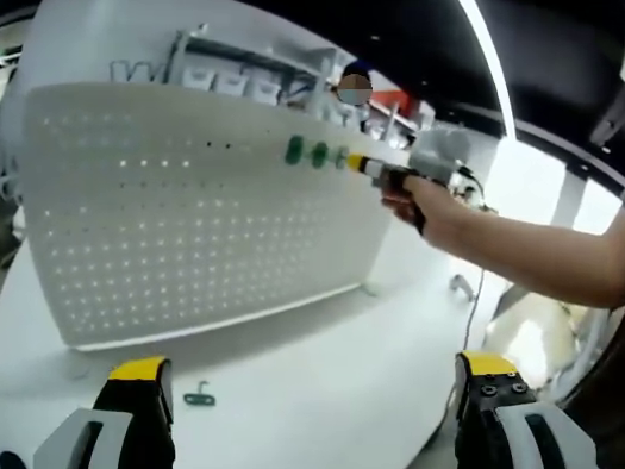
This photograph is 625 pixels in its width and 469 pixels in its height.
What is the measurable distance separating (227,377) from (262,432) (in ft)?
0.336

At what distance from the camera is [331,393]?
341 mm

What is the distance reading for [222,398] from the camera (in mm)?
284

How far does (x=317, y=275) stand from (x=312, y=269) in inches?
1.09

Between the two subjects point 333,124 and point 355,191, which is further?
point 355,191

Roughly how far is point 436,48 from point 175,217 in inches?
140.91

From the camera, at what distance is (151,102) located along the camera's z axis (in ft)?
0.670

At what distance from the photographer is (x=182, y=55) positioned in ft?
4.699

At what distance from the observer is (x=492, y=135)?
4.107m

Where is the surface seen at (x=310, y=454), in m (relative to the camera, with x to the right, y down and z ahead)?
(-0.002, 0.283, 0.236)

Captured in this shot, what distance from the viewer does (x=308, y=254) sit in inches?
18.95

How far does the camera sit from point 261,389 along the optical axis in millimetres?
318

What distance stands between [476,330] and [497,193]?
488.4 cm

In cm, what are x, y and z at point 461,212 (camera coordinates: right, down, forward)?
(17.0, -2.6, 25.4)

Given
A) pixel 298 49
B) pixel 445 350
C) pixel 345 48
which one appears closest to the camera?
pixel 445 350

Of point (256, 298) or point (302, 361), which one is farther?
point (256, 298)

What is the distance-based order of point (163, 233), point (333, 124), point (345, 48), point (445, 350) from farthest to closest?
point (345, 48) > point (445, 350) > point (333, 124) > point (163, 233)

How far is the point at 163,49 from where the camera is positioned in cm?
168.2

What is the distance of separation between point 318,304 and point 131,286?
394 mm

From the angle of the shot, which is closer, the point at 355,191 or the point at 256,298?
the point at 256,298

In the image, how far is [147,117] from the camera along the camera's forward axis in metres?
0.209

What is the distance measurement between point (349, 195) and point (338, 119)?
4.593ft

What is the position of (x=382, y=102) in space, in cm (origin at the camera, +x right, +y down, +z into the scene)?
(121.8, -228.9, 386.0)
